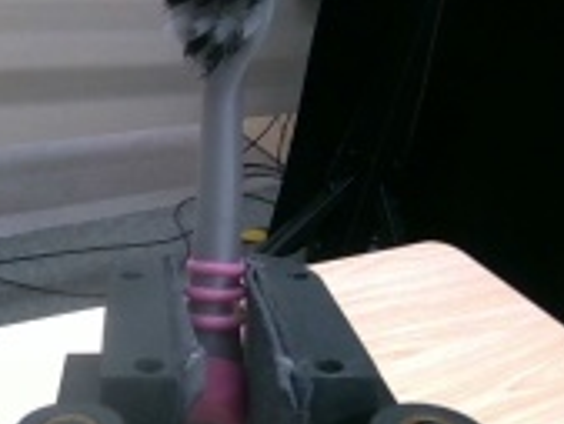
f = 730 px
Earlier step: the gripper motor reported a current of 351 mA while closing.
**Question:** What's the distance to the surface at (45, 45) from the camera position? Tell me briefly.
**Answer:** Estimated at 4.8 ft.

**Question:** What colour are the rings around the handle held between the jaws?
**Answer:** Pink

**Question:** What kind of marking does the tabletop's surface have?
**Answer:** A light wood grain

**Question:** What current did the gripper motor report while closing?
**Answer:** The gripper motor reported 351 mA while closing.

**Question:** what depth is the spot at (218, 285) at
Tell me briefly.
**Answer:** Roughly 0.3 ft from the viewpoint.

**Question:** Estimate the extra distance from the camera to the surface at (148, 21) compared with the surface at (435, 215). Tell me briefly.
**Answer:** by 0.7 ft

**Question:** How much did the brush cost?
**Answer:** The photo can't show that.

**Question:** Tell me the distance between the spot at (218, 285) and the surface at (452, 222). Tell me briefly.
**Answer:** Estimated: 4.2 ft.

